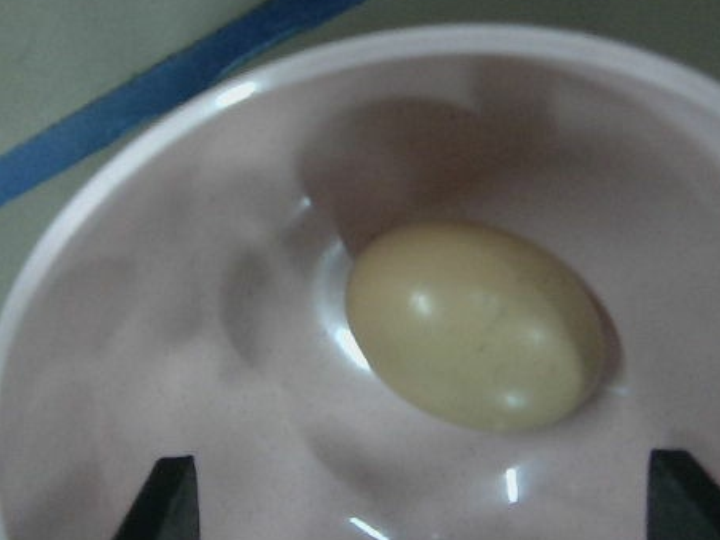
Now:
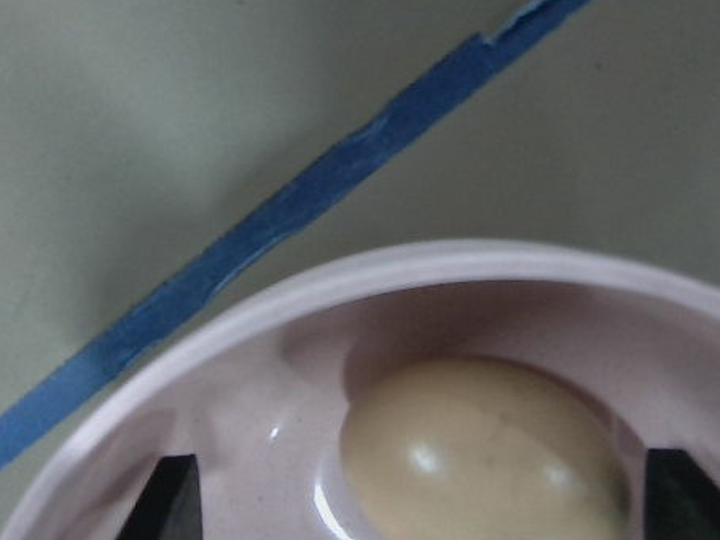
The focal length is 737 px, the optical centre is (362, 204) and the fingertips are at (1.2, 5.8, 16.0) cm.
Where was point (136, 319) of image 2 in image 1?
[137, 89]
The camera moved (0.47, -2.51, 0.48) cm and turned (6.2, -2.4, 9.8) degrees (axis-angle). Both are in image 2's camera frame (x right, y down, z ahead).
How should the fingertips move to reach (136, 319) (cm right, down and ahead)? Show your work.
Match in image 1: (137, 89)
Lens distortion: small
Corrected for the turn = (137, 89) rotated by (-6.2, 2.4, -9.8) degrees = (163, 207)
Disparity in y = 207 - 319 = -112 px
Pixels from centre = 207 - 204 = 3 px
Depth = (focal length * move down - pixels from centre * move ahead) / disparity = (737 * (-2.51) - 3 * 0.48) / (-112) = (-1849.87 - 1.44) / (-112) = -1851.31 / (-112) = 16.5 cm
Right of the camera = (x - centre x) * depth / focal length = (136 - 362) * 16.5 / 737 = -5.1 cm
Down from the camera = (y - centre y) * depth / focal length = (319 - 204) * 16.5 / 737 = 2.6 cm
Offset = (right, down, depth) - fingertips = (-5.1, 2.6, 16.5) - (1.2, 5.8, 16.0) = (-6.3, -3.2, 0.5) cm
If I closed now, would that point be between the fingertips? no
